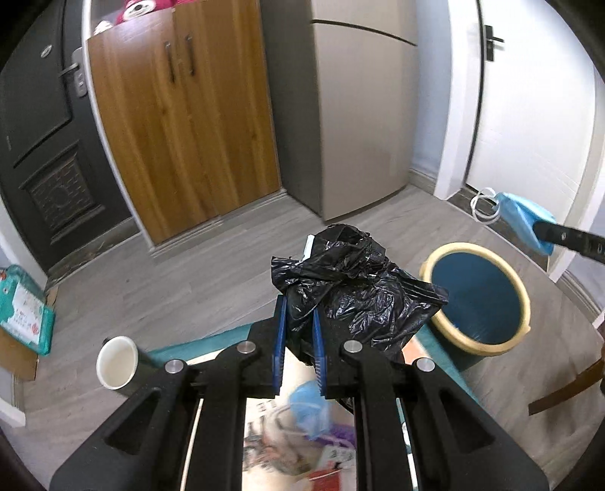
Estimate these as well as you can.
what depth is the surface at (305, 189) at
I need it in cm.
92.0 cm

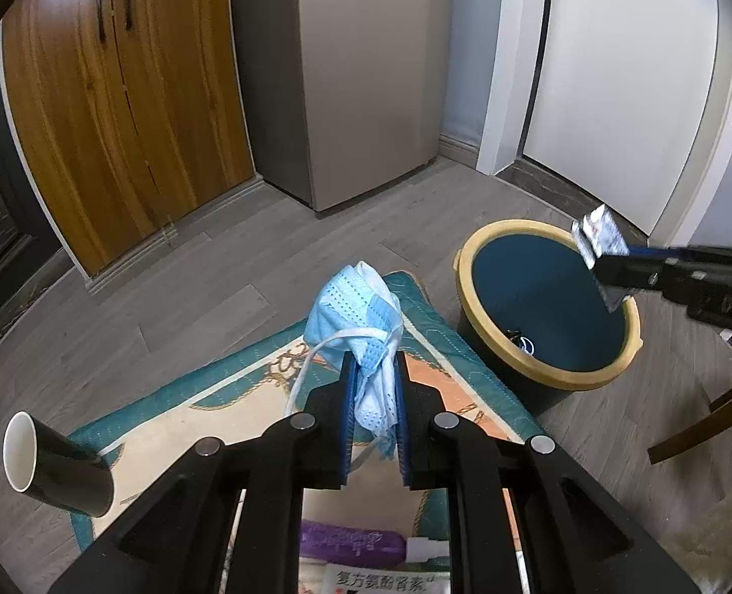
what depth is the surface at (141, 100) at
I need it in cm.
45.7 cm

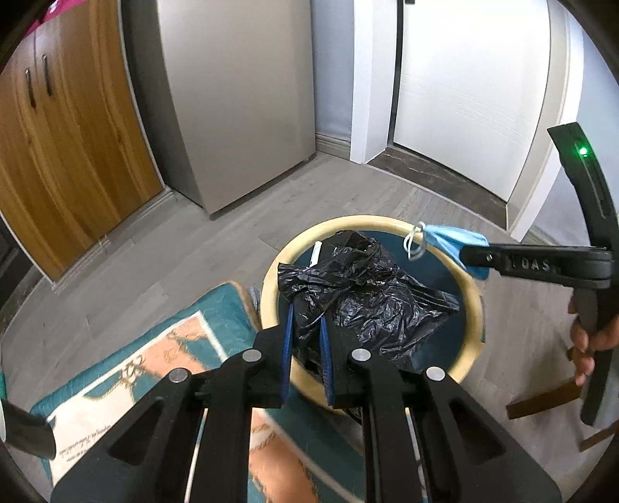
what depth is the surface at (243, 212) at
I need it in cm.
77.2 cm

